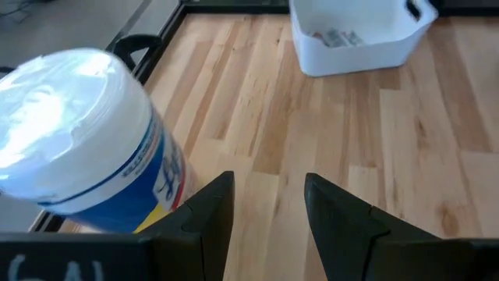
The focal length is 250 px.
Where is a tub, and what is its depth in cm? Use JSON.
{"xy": [86, 140], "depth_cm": 13.6}
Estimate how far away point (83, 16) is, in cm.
274.5
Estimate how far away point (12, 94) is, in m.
0.157
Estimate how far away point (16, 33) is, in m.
2.705
